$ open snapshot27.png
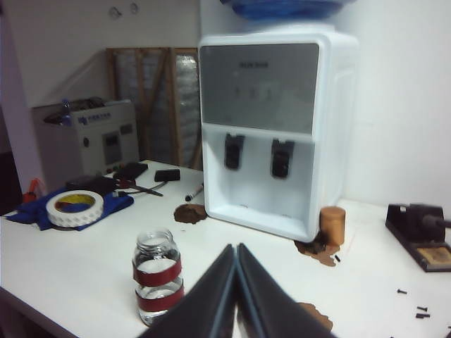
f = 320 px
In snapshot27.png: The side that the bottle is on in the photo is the left.
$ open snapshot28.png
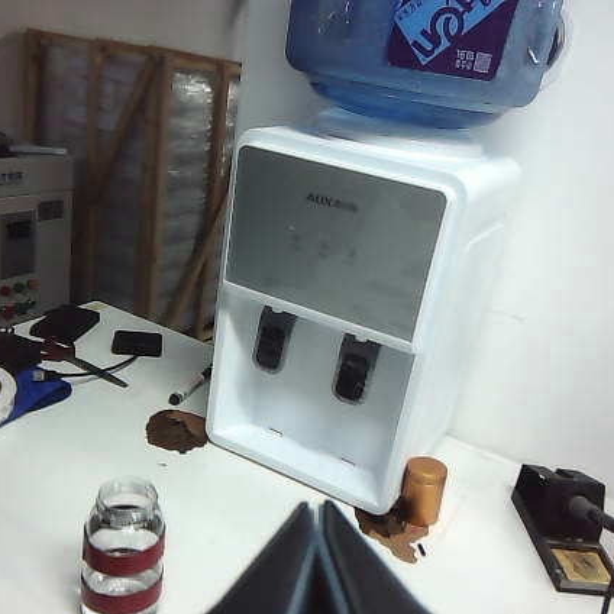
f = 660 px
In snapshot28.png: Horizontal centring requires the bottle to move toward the right.
